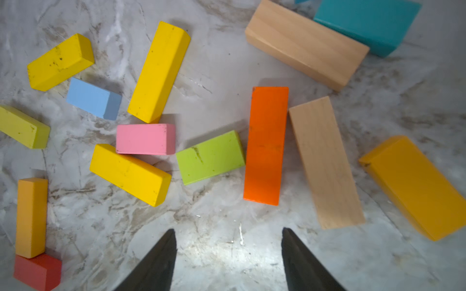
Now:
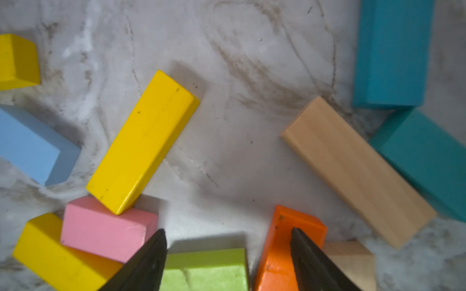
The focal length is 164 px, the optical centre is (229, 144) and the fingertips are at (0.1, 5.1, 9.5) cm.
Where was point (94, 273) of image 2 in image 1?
[138, 166]
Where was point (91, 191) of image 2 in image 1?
[130, 112]
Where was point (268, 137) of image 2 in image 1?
[241, 46]
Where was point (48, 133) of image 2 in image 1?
[102, 87]
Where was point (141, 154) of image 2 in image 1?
[157, 77]
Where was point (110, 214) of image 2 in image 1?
[144, 123]
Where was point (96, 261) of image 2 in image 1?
[139, 159]
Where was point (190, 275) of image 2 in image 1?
[199, 149]
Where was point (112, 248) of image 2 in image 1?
[147, 146]
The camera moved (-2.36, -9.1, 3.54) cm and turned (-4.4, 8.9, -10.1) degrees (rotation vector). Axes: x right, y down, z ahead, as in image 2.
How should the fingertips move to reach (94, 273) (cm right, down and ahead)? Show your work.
Same point in image 1: (138, 166)
Lens distortion: small
Corrected for the turn = (138, 166) rotated by (4.4, -8.9, 10.1) degrees = (100, 135)
Disparity in y = 135 - 273 = -138 px
Pixels from centre = 135 - 144 = -9 px
Depth = (focal length * move down - pixels from centre * move ahead) / disparity = (164 * (-9.1) - (-9) * 3.54) / (-138) = (-1492.4 - (-31.86)) / (-138) = -1460.54 / (-138) = 10.6 cm
Right of the camera ~ -8.8 cm
Down from the camera ~ 7.8 cm
Offset = (right, down, depth) - fingertips = (-8.8, 7.8, 10.6) - (0.1, 5.1, 9.5) = (-8.9, 2.7, 1.1) cm
If I closed now, would that point be between the fingertips? no
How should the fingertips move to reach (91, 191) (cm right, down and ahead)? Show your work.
Same point in image 1: (130, 112)
Lens distortion: small
Corrected for the turn = (130, 112) rotated by (4.4, -8.9, 10.1) degrees = (98, 72)
Disparity in y = 72 - 191 = -119 px
Pixels from centre = 72 - 144 = -72 px
Depth = (focal length * move down - pixels from centre * move ahead) / disparity = (164 * (-9.1) - (-72) * 3.54) / (-119) = (-1492.4 - (-254.88)) / (-119) = -1237.52 / (-119) = 10.4 cm
Right of the camera ~ -8.8 cm
Down from the camera ~ 2.8 cm
Offset = (right, down, depth) - fingertips = (-8.8, 2.8, 10.4) - (0.1, 5.1, 9.5) = (-8.9, -2.3, 0.9) cm
If I closed now, would that point be between the fingertips? no
